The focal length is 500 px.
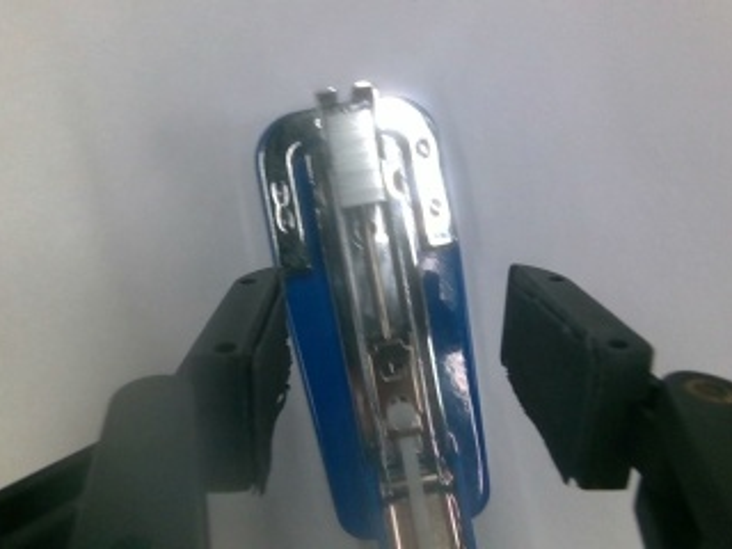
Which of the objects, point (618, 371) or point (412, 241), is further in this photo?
point (412, 241)

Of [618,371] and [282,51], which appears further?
[282,51]

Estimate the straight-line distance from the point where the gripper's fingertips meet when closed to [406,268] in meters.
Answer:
0.020

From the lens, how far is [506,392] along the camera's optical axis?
163 millimetres

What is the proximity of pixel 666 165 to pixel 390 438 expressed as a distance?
12.6 centimetres

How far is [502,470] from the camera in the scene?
163mm

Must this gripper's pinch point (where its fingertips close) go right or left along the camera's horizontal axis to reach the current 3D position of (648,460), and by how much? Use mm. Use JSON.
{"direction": "right", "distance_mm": 32}

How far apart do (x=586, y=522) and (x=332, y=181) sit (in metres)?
0.137

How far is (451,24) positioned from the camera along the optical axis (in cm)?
16.2

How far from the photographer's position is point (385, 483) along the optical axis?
13.1cm

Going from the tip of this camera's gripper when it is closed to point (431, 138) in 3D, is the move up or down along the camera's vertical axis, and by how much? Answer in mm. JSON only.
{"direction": "up", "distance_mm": 46}

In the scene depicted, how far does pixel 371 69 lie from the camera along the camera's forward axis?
16.1cm

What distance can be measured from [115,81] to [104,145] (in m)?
0.021

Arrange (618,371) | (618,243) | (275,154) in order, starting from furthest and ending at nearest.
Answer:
(618,243) > (275,154) > (618,371)

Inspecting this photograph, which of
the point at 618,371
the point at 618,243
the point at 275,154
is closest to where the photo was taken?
the point at 618,371

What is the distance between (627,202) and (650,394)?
11.4 centimetres

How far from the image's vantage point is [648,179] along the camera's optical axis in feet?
0.541

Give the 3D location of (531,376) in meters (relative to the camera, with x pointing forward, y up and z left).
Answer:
(0.090, -0.018, -0.030)

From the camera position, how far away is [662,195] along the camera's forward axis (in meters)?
0.165

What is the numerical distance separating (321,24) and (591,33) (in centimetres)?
8.8

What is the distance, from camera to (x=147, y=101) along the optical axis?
0.158m

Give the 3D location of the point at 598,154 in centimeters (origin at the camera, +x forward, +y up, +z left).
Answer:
(16.4, 3.9, -7.6)

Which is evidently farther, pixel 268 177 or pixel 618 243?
pixel 618 243

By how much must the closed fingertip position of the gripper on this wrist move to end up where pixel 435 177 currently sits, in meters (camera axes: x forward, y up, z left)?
(0.034, 0.035, -0.015)

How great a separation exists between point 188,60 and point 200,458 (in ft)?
0.467

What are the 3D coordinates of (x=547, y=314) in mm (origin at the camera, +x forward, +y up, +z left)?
(83, -7, -30)

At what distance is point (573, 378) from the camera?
7.6 cm
